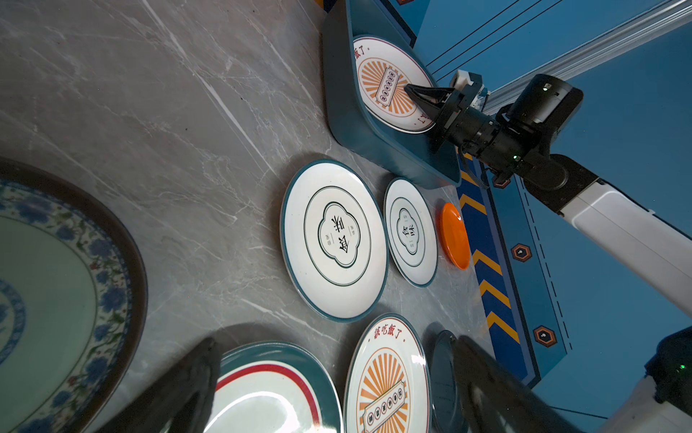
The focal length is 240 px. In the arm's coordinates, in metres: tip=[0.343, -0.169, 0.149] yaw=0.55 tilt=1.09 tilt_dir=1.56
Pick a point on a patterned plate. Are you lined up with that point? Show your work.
Patterned plate: pixel (385, 68)
Spot straight below the gripper: (205, 337)
Error right in the picture ≈ 0.189 m
Error up in the picture ≈ 0.368 m
Picture right, in the arm's axes = (cos(yaw), sin(yaw)) = (cos(0.55), sin(0.55)) = (0.853, 0.523)
Picture up, in the arm's axes = (-sin(yaw), cos(yaw)) = (-0.523, 0.853)
Move = error right * picture right + error up * picture up = 0.189 * (0.853, 0.523) + 0.368 * (-0.523, 0.853) = (-0.031, 0.413) m
New position = tip + move = (0.343, -0.169) + (-0.031, 0.413) = (0.312, 0.244) m
Length of the move = sqrt((-0.031)^2 + 0.413^2) = 0.414 m
Lined up (within 0.02 m)? 0.414 >= 0.02, so no
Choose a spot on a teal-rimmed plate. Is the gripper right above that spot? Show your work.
Teal-rimmed plate: pixel (335, 250)
Spot straight below the gripper: (205, 337)
Error right in the picture ≈ 0.133 m
Error up in the picture ≈ 0.084 m
Picture right, in the arm's axes = (cos(yaw), sin(yaw)) = (cos(0.55), sin(0.55)) = (0.853, 0.523)
Picture up, in the arm's axes = (-sin(yaw), cos(yaw)) = (-0.523, 0.853)
Move = error right * picture right + error up * picture up = 0.133 * (0.853, 0.523) + 0.084 * (-0.523, 0.853) = (0.070, 0.141) m
New position = tip + move = (0.343, -0.169) + (0.070, 0.141) = (0.413, -0.028) m
Length of the move = sqrt(0.070^2 + 0.141^2) = 0.157 m
Lined up (within 0.02 m)? 0.157 >= 0.02, so no
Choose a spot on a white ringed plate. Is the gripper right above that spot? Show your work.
White ringed plate: pixel (409, 223)
Spot straight below the gripper: (205, 337)
Error right in the picture ≈ 0.325 m
Error up in the picture ≈ 0.163 m
Picture right, in the arm's axes = (cos(yaw), sin(yaw)) = (cos(0.55), sin(0.55)) = (0.853, 0.523)
Picture up, in the arm's axes = (-sin(yaw), cos(yaw)) = (-0.523, 0.853)
Move = error right * picture right + error up * picture up = 0.325 * (0.853, 0.523) + 0.163 * (-0.523, 0.853) = (0.192, 0.309) m
New position = tip + move = (0.343, -0.169) + (0.192, 0.309) = (0.535, 0.140) m
Length of the move = sqrt(0.192^2 + 0.309^2) = 0.364 m
Lined up (within 0.02 m)? 0.364 >= 0.02, so no
